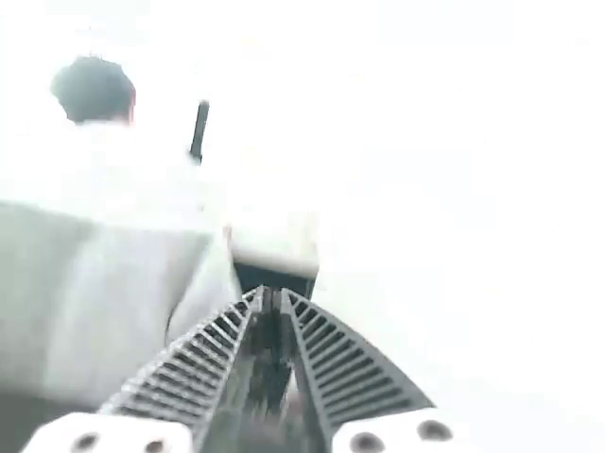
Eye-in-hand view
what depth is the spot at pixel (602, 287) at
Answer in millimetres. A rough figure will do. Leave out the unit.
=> 701
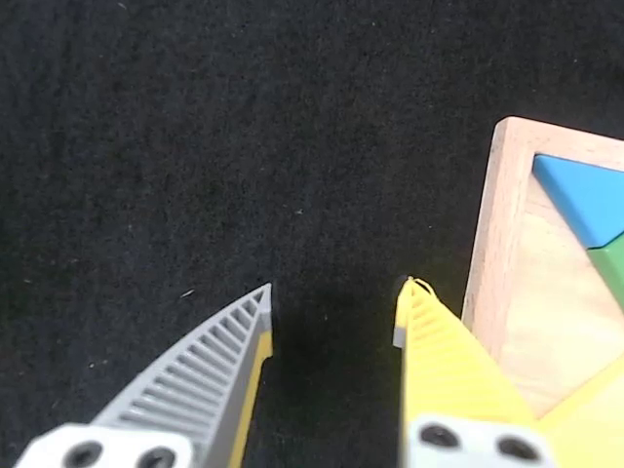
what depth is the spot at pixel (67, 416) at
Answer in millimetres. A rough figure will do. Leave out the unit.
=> 130
